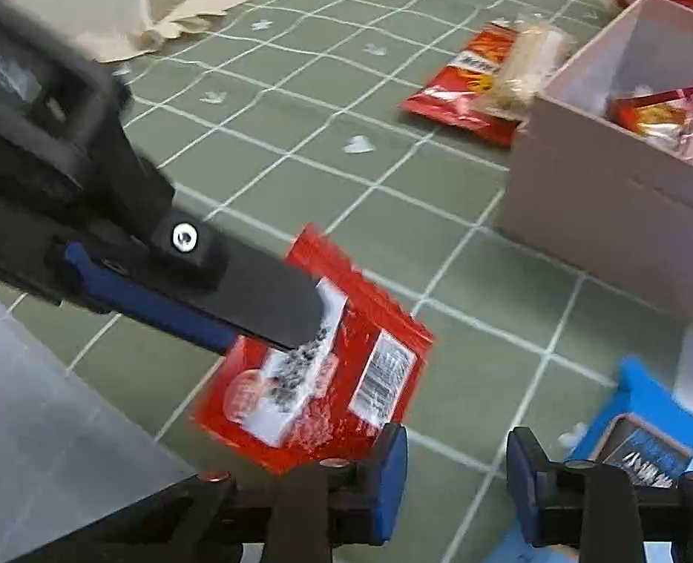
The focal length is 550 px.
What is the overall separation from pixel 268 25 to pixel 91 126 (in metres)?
0.35

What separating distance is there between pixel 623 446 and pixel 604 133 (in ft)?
0.35

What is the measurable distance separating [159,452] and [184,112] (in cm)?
20.0

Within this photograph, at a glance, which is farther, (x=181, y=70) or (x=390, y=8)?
(x=390, y=8)

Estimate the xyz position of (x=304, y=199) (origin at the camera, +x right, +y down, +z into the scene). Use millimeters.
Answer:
(-19, -36, 242)

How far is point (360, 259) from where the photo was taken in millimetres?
217

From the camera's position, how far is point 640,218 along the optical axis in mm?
180

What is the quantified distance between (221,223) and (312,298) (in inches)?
5.31

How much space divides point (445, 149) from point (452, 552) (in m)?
0.19

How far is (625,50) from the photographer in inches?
11.65

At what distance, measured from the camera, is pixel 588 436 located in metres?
0.16

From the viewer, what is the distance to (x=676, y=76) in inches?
11.31

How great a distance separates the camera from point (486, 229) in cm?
22.7

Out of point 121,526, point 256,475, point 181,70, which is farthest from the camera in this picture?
point 181,70

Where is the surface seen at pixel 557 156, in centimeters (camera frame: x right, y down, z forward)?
(7.6, -4.7, 18.8)

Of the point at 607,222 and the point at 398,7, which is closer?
the point at 607,222

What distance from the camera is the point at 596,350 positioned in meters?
0.18

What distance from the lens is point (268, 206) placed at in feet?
0.79

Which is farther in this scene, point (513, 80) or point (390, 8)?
point (390, 8)

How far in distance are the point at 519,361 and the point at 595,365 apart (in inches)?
1.12

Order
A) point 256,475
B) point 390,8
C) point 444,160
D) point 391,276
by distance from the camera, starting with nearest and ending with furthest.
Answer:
point 256,475 < point 391,276 < point 444,160 < point 390,8

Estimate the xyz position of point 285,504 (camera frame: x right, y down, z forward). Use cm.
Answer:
(-1.1, 3.4, 8.1)

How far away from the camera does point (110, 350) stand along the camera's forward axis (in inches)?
7.68
